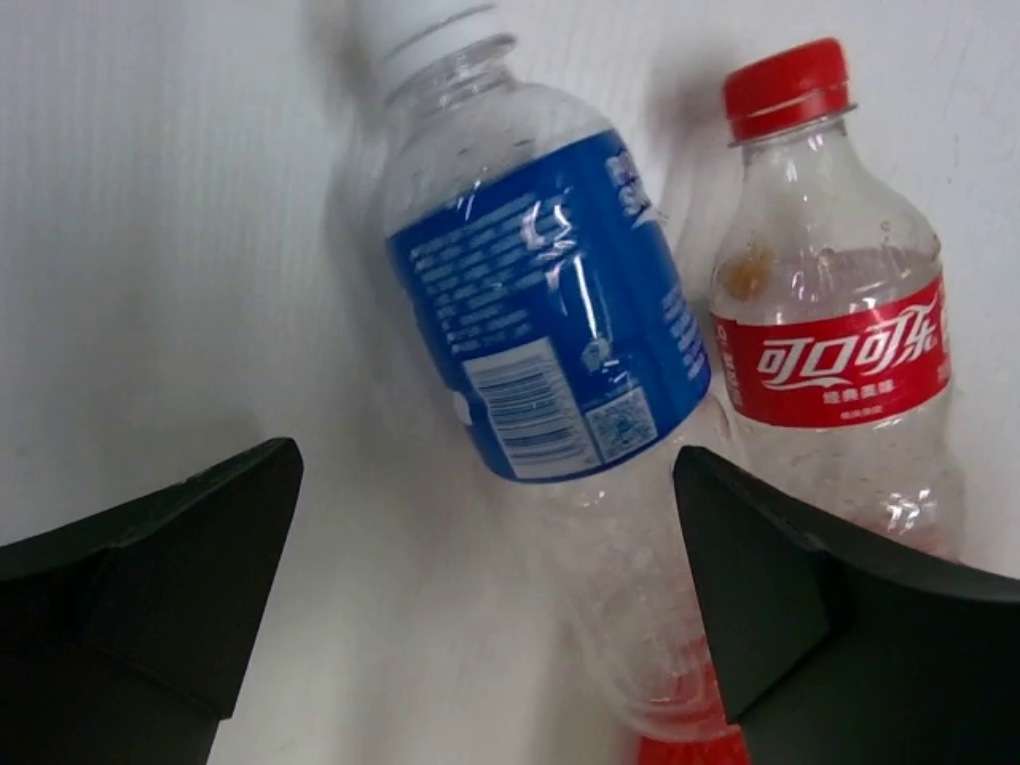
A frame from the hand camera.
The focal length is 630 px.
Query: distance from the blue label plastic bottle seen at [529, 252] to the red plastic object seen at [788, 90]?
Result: 8.4 centimetres
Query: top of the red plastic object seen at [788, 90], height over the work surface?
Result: 4.6 centimetres
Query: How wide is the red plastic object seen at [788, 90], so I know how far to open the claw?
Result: 1.8 centimetres
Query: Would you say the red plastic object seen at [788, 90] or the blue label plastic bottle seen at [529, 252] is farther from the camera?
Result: the red plastic object
